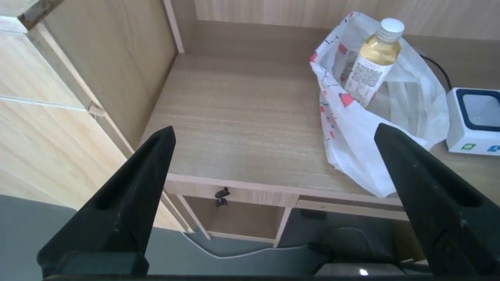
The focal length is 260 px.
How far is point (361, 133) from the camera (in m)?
0.383
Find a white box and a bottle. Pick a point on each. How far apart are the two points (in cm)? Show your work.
White box: at (473, 139), depth ≈ 43.0 cm
Bottle: at (380, 48), depth ≈ 40.5 cm
Difference across the image ≈ 22.1 cm
Depth difference = 43.0 − 40.5 = 2.5 cm
Straight-line distance = √(difference across the image² + depth difference²) = √(22.1² + 2.5²) = 22.2 cm
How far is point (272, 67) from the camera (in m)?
0.577
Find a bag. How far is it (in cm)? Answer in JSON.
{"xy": [407, 106], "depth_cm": 49.7}
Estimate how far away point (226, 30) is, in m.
0.650
